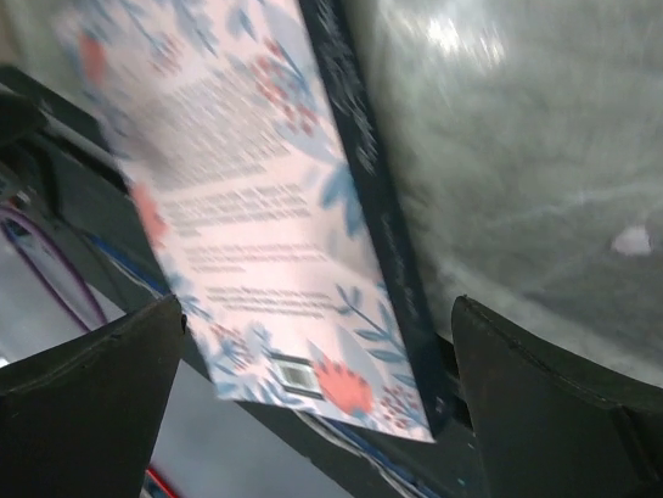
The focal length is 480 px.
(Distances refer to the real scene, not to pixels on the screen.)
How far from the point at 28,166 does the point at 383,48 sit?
295 millimetres

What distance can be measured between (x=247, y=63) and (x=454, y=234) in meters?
0.09

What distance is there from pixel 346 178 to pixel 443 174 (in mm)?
32

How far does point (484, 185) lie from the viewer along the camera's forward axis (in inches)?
5.82

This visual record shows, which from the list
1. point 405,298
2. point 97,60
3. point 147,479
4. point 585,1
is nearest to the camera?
point 585,1

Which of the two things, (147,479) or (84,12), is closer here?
(84,12)

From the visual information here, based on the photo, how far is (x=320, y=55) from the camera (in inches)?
5.46

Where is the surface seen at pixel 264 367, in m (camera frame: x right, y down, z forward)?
(-0.032, 0.057, 0.230)

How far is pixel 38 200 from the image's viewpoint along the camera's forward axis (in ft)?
1.16

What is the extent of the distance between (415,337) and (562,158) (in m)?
0.08

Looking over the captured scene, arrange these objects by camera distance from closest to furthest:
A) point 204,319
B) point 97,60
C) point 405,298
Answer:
point 405,298, point 97,60, point 204,319

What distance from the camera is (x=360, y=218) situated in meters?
0.15

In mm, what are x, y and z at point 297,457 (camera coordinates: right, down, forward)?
(-22, 134, 307)

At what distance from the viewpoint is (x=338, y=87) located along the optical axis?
14.5 cm

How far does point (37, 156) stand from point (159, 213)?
166mm

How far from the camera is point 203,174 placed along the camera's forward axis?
191 millimetres

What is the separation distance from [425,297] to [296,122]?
0.08 meters

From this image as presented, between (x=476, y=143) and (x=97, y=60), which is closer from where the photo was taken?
(x=476, y=143)

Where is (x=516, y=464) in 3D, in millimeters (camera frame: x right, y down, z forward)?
(38, 44, 97)

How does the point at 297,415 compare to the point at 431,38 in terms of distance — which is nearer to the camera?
the point at 431,38

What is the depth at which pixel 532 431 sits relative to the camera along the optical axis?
8.9cm

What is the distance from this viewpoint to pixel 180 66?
0.17 meters

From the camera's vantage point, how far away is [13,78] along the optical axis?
30.8 centimetres
